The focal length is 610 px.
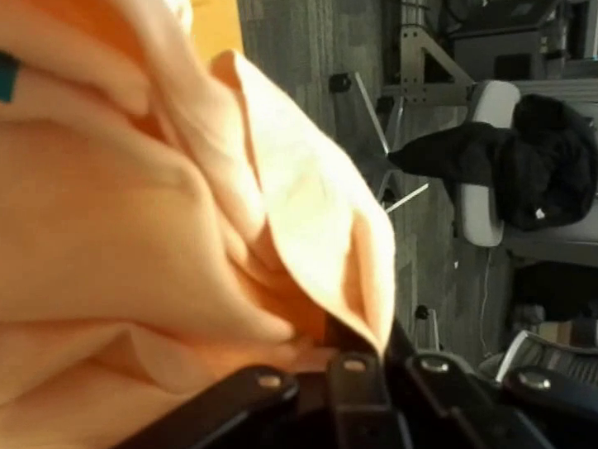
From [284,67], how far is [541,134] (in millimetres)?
830

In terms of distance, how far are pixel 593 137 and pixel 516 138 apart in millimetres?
268

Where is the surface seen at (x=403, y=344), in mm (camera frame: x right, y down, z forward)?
(24, 28, 141)

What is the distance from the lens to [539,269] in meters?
3.594

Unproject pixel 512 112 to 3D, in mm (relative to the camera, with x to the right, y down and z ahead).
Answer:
(675, -356, 2019)

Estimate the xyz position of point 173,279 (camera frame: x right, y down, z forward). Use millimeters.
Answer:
(-29, 13, 136)

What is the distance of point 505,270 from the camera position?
3.962 m

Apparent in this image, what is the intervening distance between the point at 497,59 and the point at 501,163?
72.4cm

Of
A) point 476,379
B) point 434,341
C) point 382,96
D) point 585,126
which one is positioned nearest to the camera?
point 476,379

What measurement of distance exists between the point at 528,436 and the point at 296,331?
0.200 ft

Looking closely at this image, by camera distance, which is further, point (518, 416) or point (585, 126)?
point (585, 126)

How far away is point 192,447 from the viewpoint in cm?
9.6

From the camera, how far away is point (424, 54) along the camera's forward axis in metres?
2.471

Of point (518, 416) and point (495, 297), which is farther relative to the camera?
point (495, 297)

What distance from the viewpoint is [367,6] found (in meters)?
2.274

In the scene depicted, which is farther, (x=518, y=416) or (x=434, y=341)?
(x=434, y=341)

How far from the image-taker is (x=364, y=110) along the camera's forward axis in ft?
7.477

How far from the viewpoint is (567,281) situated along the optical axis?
3.423m

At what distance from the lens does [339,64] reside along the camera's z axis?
2165 mm

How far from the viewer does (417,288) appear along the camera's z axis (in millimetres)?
2894

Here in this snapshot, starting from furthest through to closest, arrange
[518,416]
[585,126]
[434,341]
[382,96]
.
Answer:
[434,341] → [382,96] → [585,126] → [518,416]

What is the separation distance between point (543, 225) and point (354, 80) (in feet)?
2.594

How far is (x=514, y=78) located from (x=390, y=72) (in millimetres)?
463
